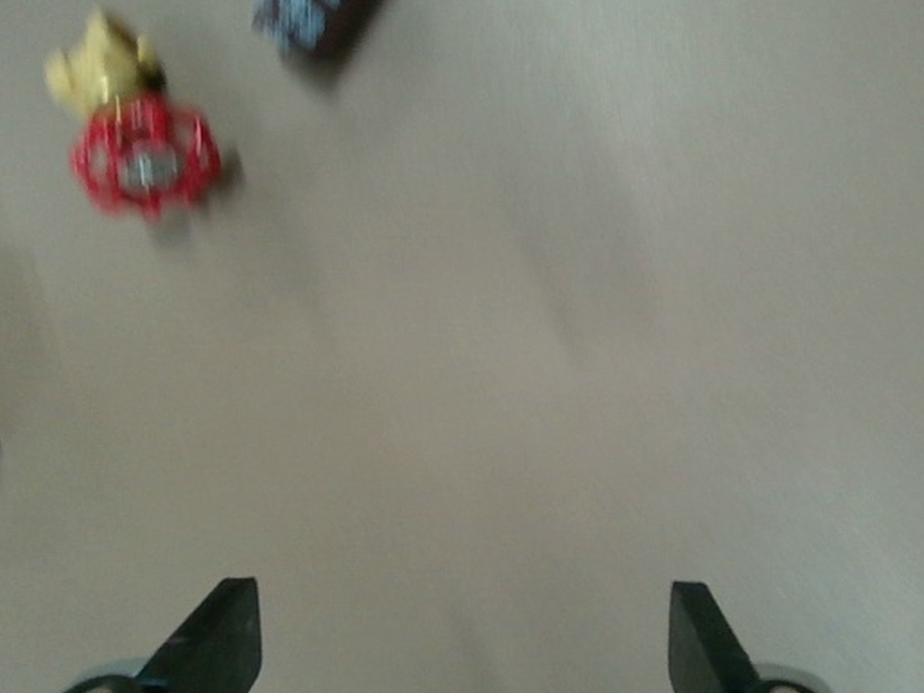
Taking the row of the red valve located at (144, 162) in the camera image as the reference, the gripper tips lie below it.
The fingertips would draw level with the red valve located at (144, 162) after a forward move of 9.6 cm.
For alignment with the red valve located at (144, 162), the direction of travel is left.
